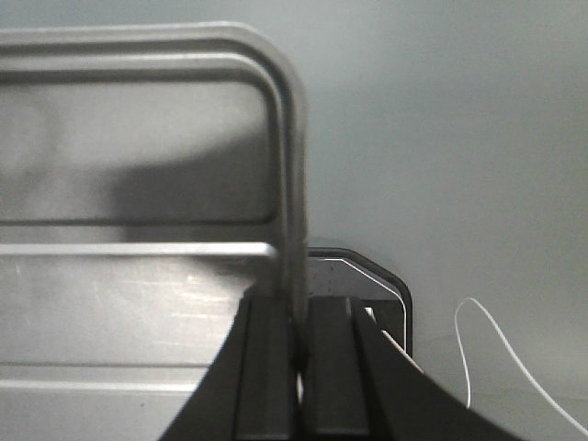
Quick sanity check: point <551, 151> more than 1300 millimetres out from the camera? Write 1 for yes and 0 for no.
0
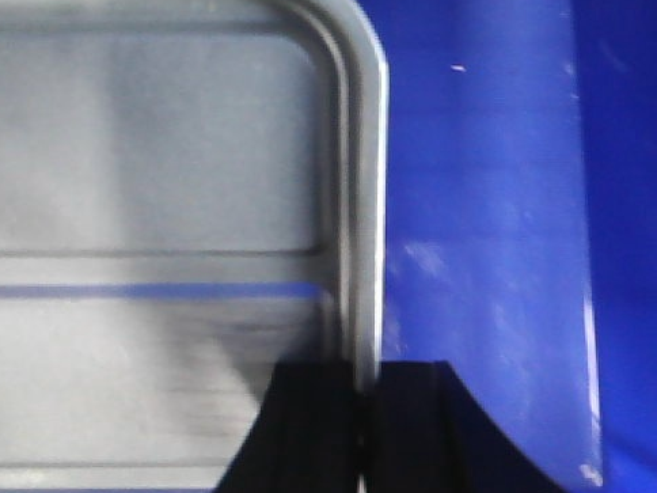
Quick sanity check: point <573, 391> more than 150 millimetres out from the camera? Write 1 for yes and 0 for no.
1
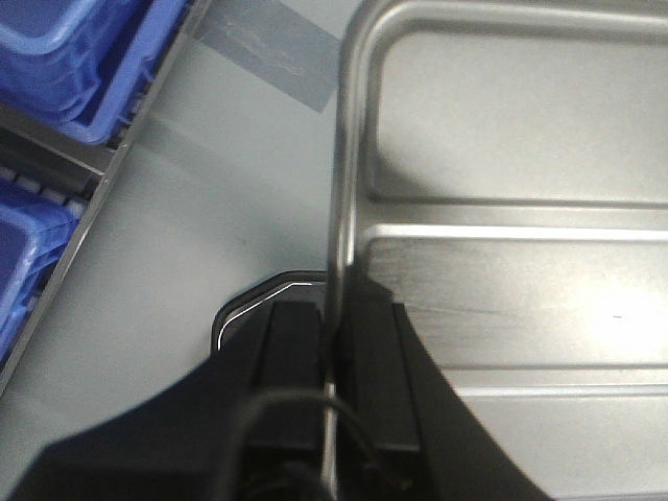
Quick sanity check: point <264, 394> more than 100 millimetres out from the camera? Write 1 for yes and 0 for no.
0
